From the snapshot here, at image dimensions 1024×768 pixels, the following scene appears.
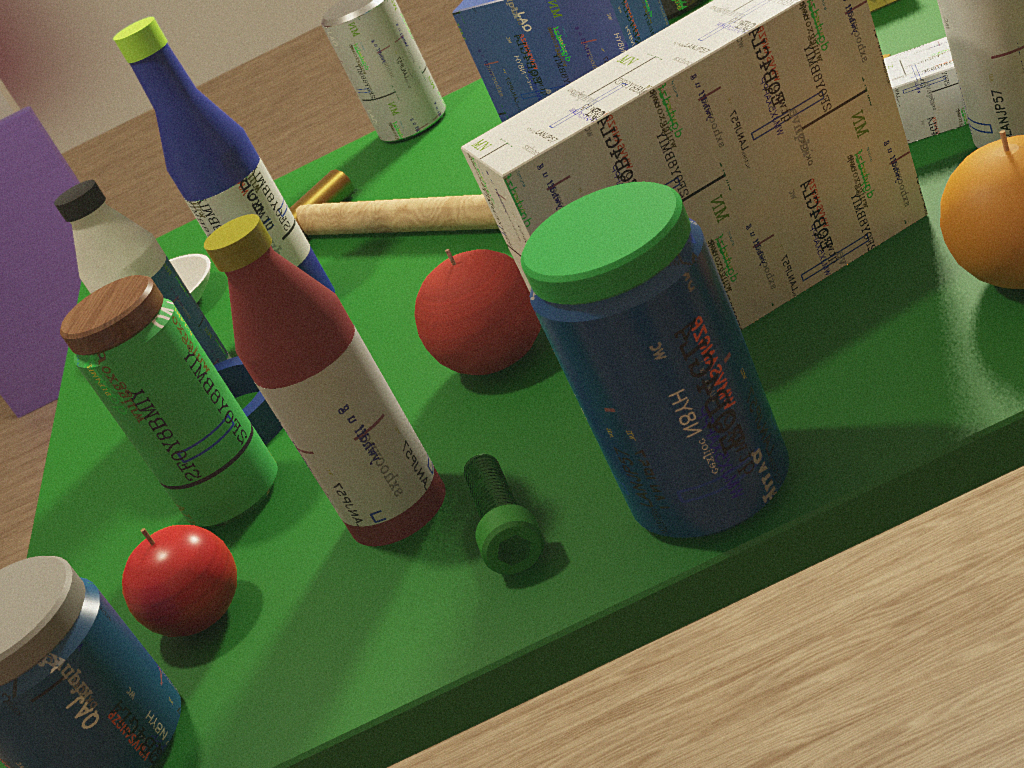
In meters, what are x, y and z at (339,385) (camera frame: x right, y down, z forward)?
(-0.086, 0.001, 0.676)

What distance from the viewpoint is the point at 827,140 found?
72.4cm

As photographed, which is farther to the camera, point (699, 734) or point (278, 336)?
point (699, 734)

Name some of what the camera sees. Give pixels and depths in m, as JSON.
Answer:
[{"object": "can", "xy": [384, 67], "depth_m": 1.163}]

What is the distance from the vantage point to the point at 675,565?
621 mm

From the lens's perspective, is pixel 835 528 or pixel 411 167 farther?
pixel 411 167

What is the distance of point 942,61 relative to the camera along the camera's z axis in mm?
821

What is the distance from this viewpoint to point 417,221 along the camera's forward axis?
3.324 feet

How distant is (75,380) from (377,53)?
1.212 ft

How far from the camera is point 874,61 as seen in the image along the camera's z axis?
2.350 ft

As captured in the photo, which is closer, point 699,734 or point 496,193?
point 496,193

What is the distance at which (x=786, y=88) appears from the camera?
703 millimetres

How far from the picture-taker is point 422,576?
69.2 centimetres

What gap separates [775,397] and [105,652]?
13.69 inches

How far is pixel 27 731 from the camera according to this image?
61.6cm

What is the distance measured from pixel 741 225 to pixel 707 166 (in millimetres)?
41

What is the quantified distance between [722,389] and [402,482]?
200 millimetres

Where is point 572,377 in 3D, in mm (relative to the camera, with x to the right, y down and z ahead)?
(26, -3, 595)
